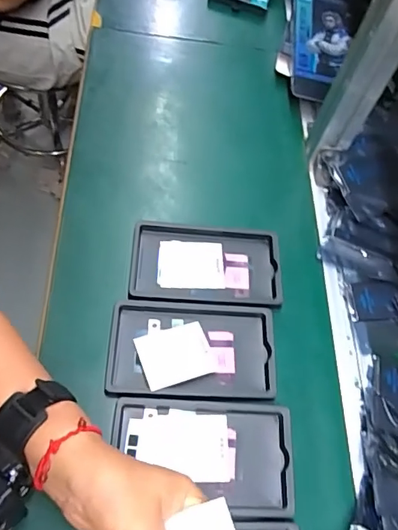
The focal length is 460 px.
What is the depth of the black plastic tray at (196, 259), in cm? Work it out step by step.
Endpoints: (131, 261), (280, 270)
Actual size: about 16.1 cm
Apparent size = sqrt((280 - 131)^2 + (270 - 261)^2) = 149 px
Distance = focal length * actual size / apparent size = 460 * 16.1 / 149 = 49.7 cm
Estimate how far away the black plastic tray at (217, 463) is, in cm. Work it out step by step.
Endpoints: (113, 441), (290, 448)
Actual size: about 15.8 cm
Apparent size = sqrt((290 - 113)^2 + (448 - 441)^2) = 177 px
Distance = focal length * actual size / apparent size = 460 * 15.8 / 177 = 41.1 cm
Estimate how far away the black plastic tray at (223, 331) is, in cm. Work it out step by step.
Endpoints: (108, 347), (274, 353)
Actual size: about 16.1 cm
Apparent size = sqrt((274 - 108)^2 + (353 - 347)^2) = 166 px
Distance = focal length * actual size / apparent size = 460 * 16.1 / 166 = 44.6 cm
